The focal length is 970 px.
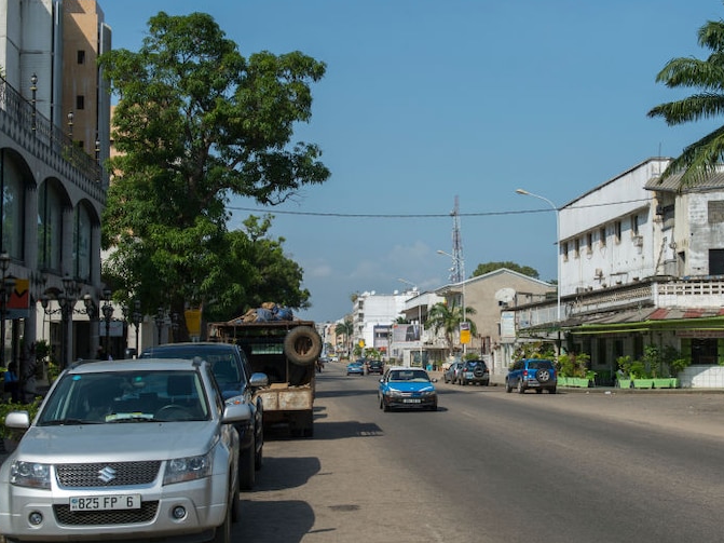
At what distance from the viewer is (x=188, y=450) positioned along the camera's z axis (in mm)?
7839

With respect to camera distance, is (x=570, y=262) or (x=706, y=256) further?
(x=570, y=262)

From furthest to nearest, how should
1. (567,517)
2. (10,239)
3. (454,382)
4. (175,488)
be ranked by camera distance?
(454,382)
(10,239)
(567,517)
(175,488)

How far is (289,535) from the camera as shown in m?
9.50

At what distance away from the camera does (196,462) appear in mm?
7803

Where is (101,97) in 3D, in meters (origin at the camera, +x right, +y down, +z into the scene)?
(-19.13, -12.80, 72.80)

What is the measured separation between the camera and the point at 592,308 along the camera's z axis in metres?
52.0

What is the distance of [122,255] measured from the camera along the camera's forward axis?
3977 centimetres

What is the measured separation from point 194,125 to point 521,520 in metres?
31.2

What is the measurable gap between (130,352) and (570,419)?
30.4 metres

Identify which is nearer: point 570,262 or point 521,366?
point 521,366

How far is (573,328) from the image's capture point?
50.3m

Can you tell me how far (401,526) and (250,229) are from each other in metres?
53.0

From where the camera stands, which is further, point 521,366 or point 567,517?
point 521,366

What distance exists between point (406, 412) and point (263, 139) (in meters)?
14.1

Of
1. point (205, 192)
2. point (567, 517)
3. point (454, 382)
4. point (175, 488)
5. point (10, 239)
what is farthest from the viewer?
point (454, 382)

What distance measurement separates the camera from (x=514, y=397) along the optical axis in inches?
1627

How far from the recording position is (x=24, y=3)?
68.4m

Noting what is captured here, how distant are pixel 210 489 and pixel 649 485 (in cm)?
710

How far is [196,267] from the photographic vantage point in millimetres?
38043

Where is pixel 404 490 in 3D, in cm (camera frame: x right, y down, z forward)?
(55, 284, 1258)

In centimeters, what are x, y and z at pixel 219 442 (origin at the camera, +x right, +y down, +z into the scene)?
(-122, 146, 841)

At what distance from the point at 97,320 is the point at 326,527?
1310 inches
